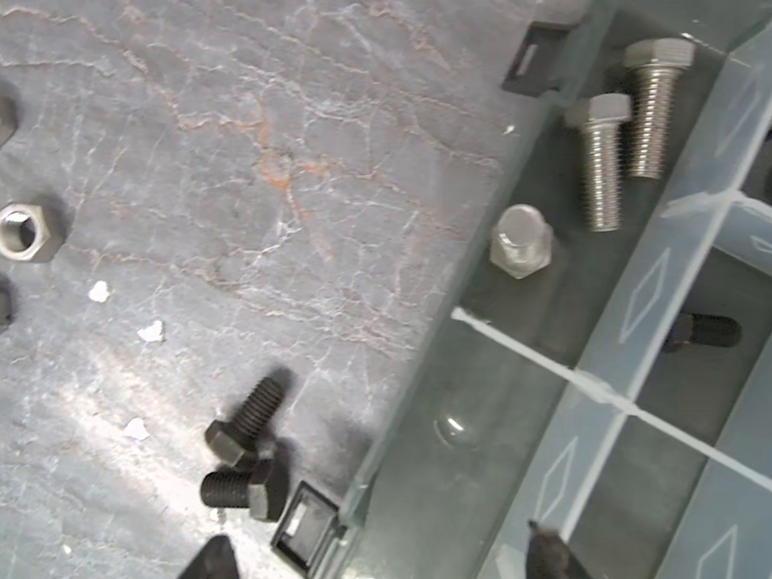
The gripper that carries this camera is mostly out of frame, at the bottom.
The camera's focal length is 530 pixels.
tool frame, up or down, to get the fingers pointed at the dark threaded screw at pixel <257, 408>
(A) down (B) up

A

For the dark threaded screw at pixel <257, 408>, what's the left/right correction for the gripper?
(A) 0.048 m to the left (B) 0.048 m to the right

A

